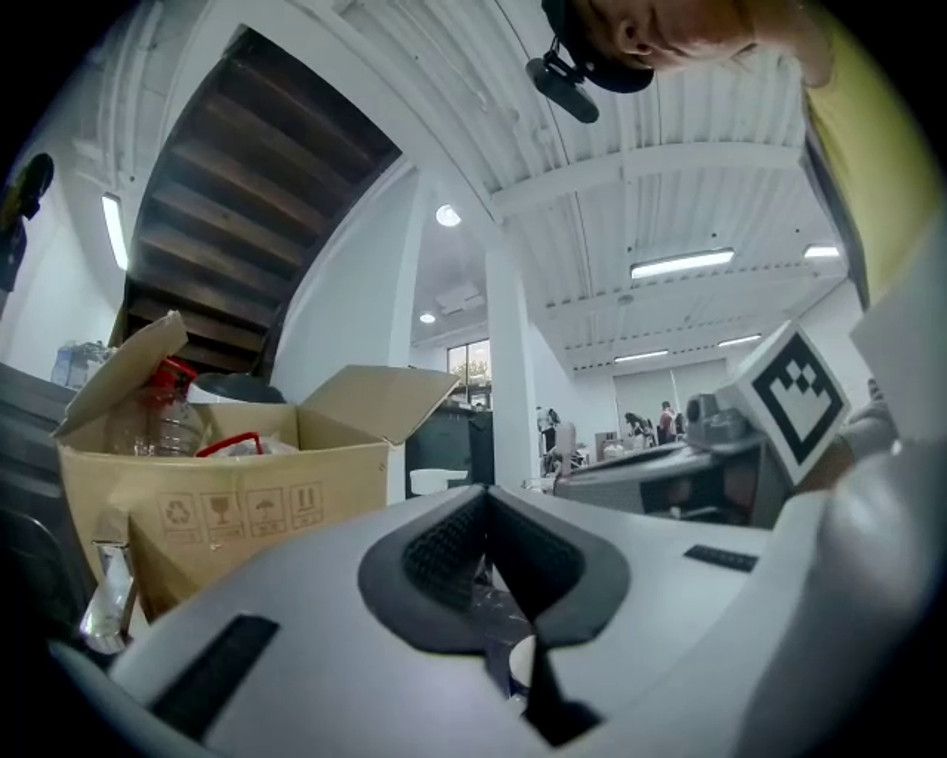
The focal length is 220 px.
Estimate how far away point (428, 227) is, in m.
3.75
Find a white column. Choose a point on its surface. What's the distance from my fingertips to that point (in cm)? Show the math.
Where the fingertips would meet: pixel (491, 480), depth ≈ 11.0 cm
White column: pixel (514, 393), depth ≈ 140.0 cm
Forward = object depth - fingertip depth = 140.0 - 11.0 = 129.0 cm
Right of the fingertips ≈ 23.5 cm
Down from the fingertips ≈ 4.1 cm
Distance = √(forward² + right² + down²) = √(129.0² + 23.5² + 4.1²) = 131.2 cm
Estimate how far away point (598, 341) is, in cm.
410.7
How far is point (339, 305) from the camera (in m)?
1.06
